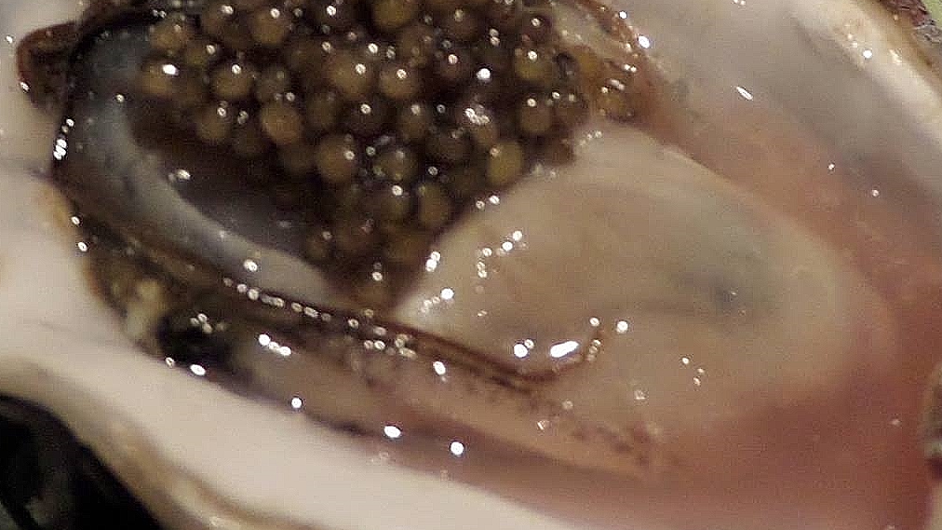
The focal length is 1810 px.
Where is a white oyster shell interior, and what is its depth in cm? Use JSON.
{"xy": [604, 252], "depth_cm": 14.1}
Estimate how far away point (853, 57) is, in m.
0.144
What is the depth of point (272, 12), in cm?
13.2
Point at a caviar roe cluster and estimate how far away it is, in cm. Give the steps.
Position in the image: (378, 75)
Opposite edges: (149, 56), (629, 98)
Span in pixels = √((629 - 149)² + (98 - 56)²) = 482 px
Physical span ≈ 3.6 cm
Distance = focal length × physical span / span in pixels = 1810 × 3.6 / 482 = 13.5 cm
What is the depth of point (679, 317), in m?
0.139
